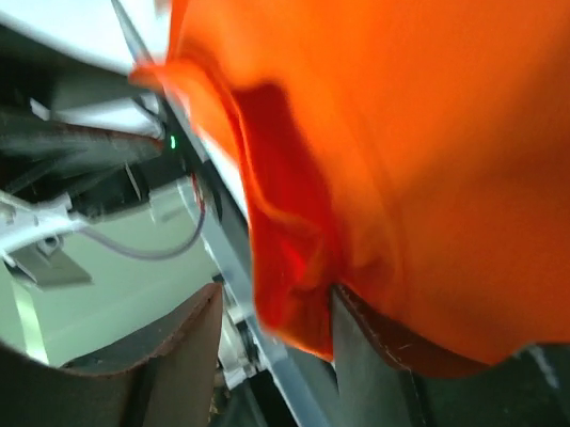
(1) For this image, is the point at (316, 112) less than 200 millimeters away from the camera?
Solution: yes
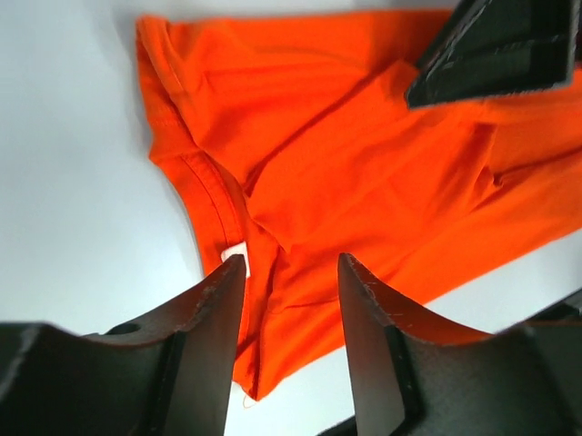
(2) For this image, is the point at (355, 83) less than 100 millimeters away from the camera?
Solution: no
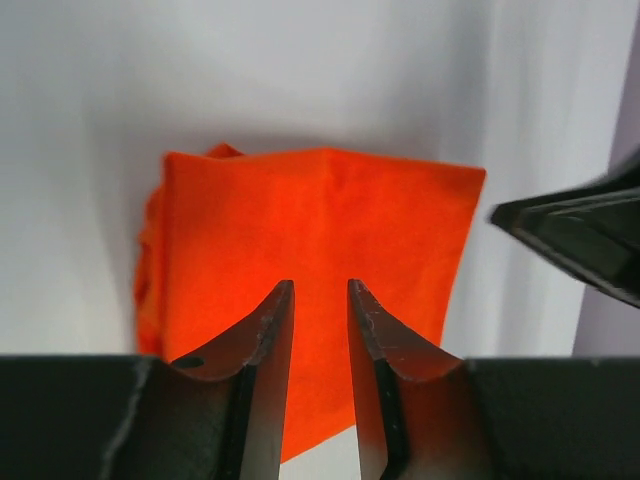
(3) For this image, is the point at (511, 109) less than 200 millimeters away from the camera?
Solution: no
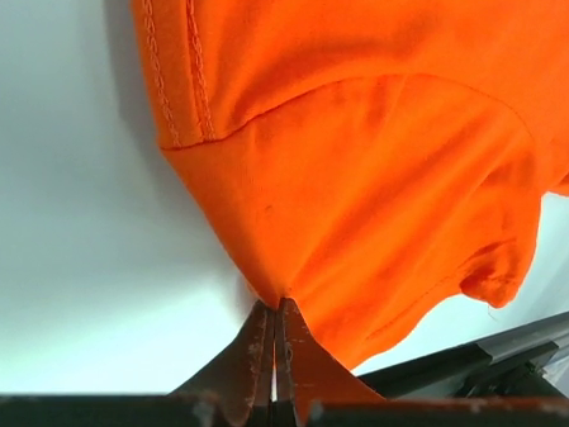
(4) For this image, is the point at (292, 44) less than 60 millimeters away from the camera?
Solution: no
